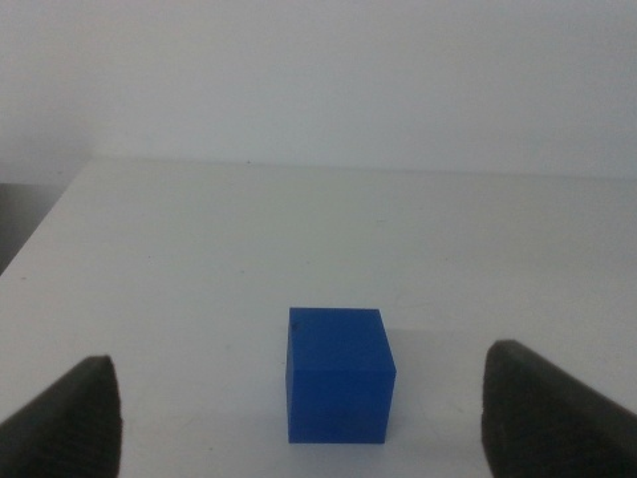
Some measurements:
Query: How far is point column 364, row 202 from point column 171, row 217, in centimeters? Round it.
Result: 18 centimetres.
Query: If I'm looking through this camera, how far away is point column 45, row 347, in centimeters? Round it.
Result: 37 centimetres.
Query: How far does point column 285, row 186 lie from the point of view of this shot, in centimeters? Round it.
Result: 60 centimetres.
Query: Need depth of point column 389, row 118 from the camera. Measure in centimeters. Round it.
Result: 62 centimetres.
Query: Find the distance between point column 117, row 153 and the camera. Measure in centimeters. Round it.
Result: 64 centimetres.
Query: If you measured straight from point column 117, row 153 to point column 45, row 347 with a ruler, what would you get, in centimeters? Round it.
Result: 31 centimetres.
